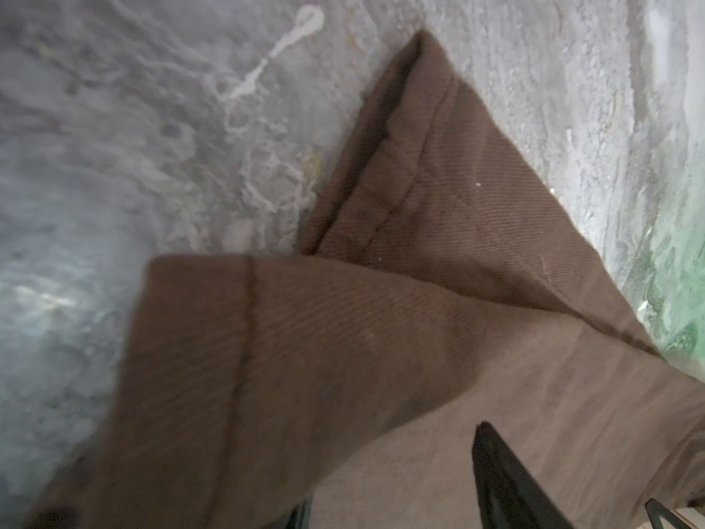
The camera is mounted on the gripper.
From the wrist cam's point of view, where is the brown cloth near 460,287 relative to the gripper's aim, horizontally and vertically?
[a] 2.7 centimeters right, 3.2 centimeters up
[b] 2.7 centimeters left, 3.2 centimeters up
[c] 2.7 centimeters right, 3.2 centimeters down
[d] 2.7 centimeters left, 3.2 centimeters down
a
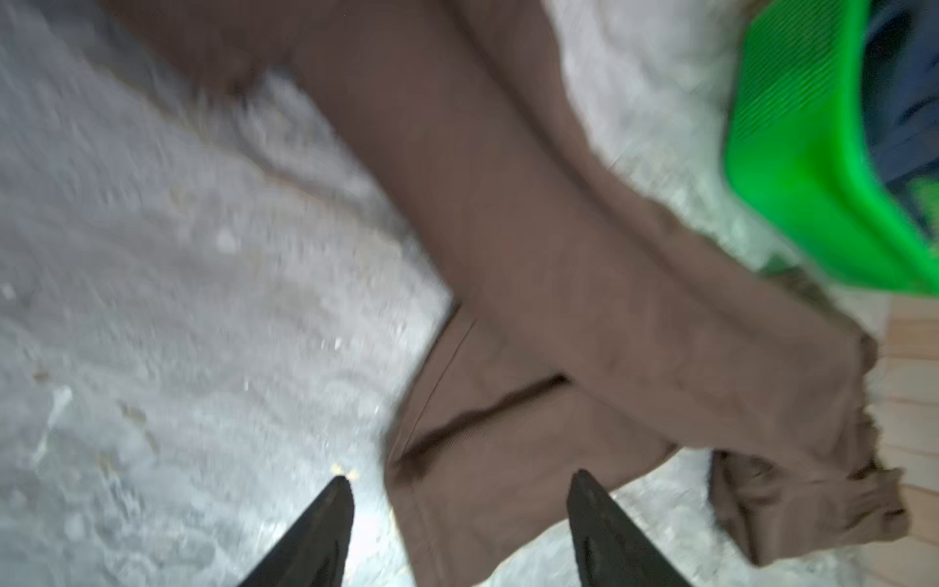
From the wrist cam's point of view, where is the green basket near 800,172 relative to the gripper's aim, horizontally and vertically?
[a] 28.7 centimeters right, 5.6 centimeters down
[b] 28.7 centimeters left, 5.6 centimeters down
[c] 28.7 centimeters left, 5.6 centimeters up
[d] 28.7 centimeters right, 5.6 centimeters up
d
